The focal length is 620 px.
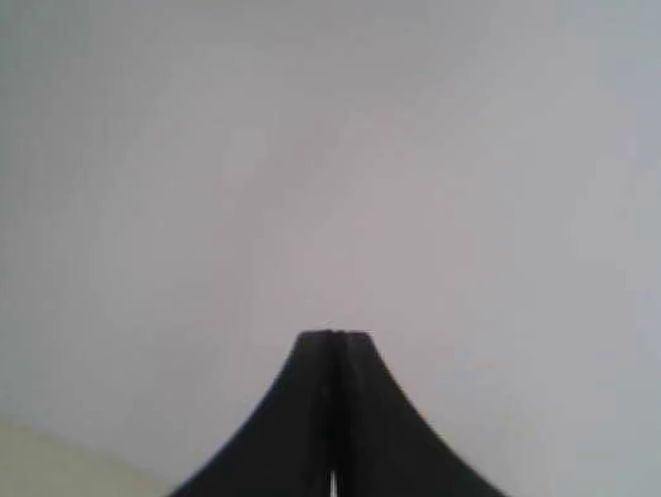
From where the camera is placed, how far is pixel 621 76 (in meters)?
0.523

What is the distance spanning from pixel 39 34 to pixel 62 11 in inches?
1.22

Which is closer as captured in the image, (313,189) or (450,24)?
(450,24)

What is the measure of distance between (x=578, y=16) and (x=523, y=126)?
10.0 cm

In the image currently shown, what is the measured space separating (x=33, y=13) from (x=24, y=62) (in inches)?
1.85

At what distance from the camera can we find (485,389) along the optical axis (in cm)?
59.5

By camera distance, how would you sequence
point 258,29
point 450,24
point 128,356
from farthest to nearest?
point 128,356, point 258,29, point 450,24

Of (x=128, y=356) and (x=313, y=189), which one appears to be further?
(x=128, y=356)

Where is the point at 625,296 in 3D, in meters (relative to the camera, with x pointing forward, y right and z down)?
(0.567, 0.267, 0.043)

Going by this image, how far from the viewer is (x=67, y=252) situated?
634 millimetres

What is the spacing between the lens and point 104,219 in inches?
24.85

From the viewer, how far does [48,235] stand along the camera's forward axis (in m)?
0.629

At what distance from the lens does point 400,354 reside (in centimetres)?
60.5

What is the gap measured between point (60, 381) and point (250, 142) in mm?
323

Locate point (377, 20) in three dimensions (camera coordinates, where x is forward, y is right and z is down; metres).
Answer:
(0.540, 0.042, -0.202)

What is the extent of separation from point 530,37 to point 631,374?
1.054ft

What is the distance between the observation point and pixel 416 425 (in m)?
0.085

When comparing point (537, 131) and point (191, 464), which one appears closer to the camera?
point (537, 131)

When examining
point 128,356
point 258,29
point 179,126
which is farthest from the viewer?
point 128,356

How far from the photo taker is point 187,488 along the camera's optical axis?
0.070 metres

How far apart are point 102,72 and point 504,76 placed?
0.380 m

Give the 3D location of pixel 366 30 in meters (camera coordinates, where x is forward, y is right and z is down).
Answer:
(0.544, 0.032, -0.195)

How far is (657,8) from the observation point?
0.511m
